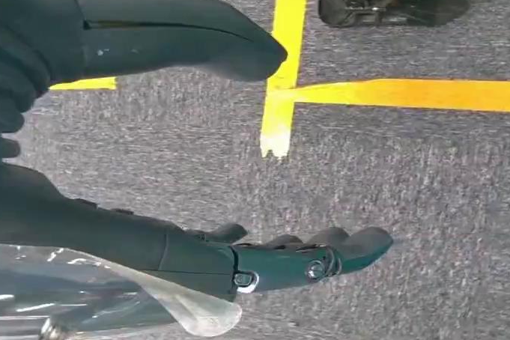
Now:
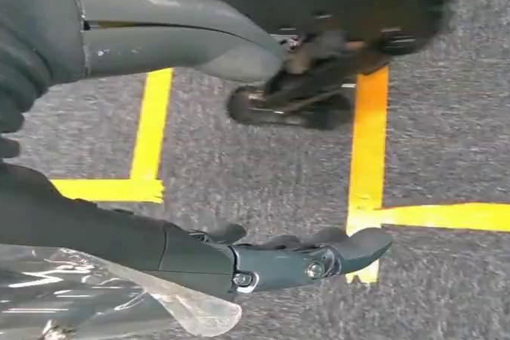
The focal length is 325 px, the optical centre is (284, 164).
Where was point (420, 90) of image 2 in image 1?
out of view
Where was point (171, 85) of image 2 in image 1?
out of view
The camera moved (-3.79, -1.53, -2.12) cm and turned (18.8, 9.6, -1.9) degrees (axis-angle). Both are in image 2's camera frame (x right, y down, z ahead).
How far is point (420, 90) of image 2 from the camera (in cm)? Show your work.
In image 1: out of view, so can't triangulate
Depth by eye ≈ 29.3 cm
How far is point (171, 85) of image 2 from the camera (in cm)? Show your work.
In image 1: out of view, so can't triangulate
Depth by eye ≈ 37.2 cm
